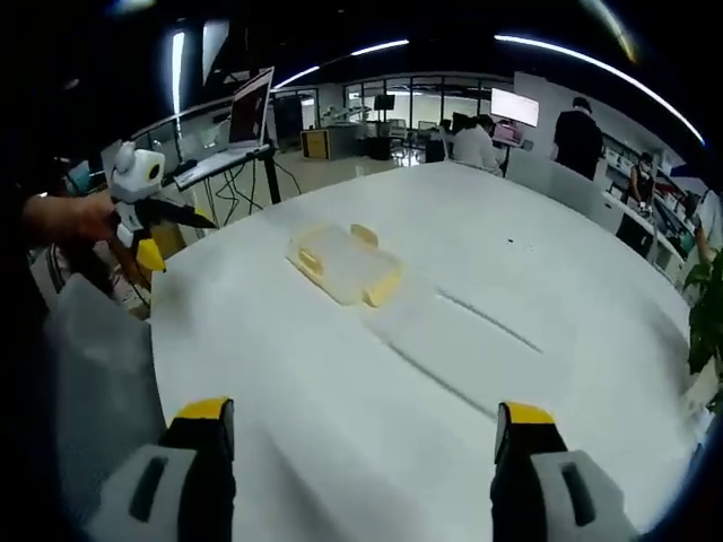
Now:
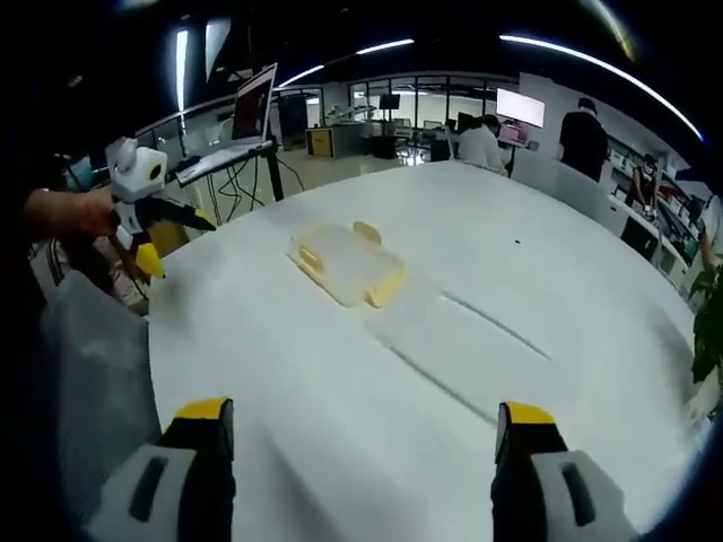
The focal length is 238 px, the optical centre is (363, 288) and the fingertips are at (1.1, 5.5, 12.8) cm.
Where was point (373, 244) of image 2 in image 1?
[370, 246]
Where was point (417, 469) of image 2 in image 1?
[413, 469]
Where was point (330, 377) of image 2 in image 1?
[331, 374]
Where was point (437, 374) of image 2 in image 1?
[436, 370]
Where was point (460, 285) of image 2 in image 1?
[455, 283]
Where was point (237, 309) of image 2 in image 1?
[238, 311]
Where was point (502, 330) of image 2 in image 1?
[497, 327]
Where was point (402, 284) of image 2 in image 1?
[400, 283]
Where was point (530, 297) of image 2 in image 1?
[524, 295]
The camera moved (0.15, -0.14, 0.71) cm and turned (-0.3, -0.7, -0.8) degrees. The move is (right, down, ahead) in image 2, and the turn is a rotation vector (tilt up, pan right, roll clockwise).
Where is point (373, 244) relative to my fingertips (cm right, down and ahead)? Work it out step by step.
Match in image 1: (370, 246)
Lens distortion: small
With the camera's turn undone = (370, 246) rotated by (0.3, 0.7, 0.8) degrees = (374, 245)
Disparity in x = 374 − 373 = 1 px, too small to triangulate
Depth ≈ 34.1 cm
Right of the camera = (x − centre x) × depth / focal length = (373 − 363) × 34.1 / 238 = 1.4 cm
Down from the camera = (y − centre y) × depth / focal length = (244 − 288) × 34.1 / 238 = -6.3 cm
From the fingertips = (right, down, depth) − fingertips = (1.4, -6.3, 34.1) − (1.1, 5.5, 12.8) = (0.3, -11.8, 21.3) cm
Would closing now pinch that exact spot? no
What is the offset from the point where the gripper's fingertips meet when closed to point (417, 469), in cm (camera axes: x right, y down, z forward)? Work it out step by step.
Match in image 1: (413, 469)
Lens distortion: too large to triangulate
Depth ≈ 13.9 cm
Right of the camera ≈ 4.1 cm
Down from the camera ≈ 13.7 cm
From the fingertips = (right, down, depth) − fingertips = (4.1, 13.7, 13.9) − (1.1, 5.5, 12.8) = (3.0, 8.2, 1.1) cm
Would closing now pinch that exact spot? no
